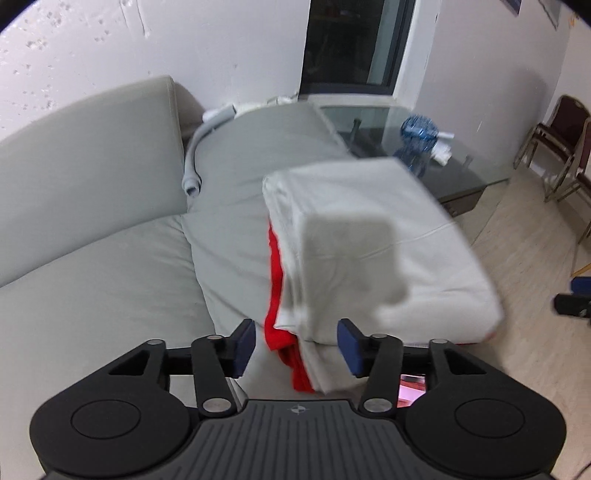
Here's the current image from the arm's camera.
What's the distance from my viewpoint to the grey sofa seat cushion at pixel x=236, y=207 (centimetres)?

About 44.9 centimetres

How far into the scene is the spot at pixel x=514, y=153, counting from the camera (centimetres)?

About 180.7 centimetres

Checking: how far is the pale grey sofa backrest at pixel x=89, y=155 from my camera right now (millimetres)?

About 371 millimetres

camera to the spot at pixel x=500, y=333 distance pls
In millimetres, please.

About 835 millimetres

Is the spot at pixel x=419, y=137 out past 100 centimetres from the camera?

No

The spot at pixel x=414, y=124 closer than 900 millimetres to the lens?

Yes

